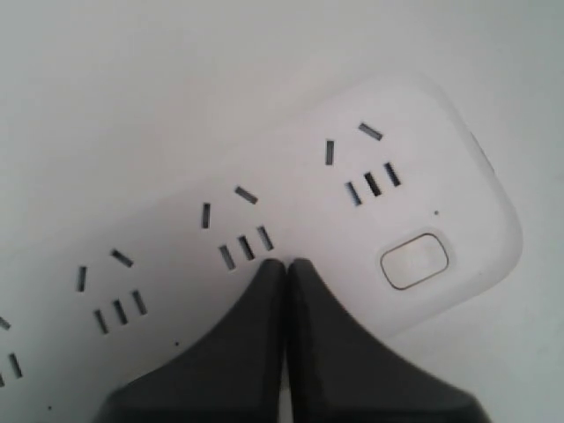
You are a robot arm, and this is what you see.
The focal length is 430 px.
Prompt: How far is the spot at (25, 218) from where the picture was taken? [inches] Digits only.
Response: 5.6

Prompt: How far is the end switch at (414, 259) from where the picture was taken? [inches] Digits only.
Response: 5.0

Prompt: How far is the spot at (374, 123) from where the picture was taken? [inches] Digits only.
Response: 5.1

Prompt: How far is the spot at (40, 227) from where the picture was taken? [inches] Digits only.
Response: 5.6

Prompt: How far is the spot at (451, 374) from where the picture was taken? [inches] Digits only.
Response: 5.2

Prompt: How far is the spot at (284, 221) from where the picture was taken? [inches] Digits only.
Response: 5.0

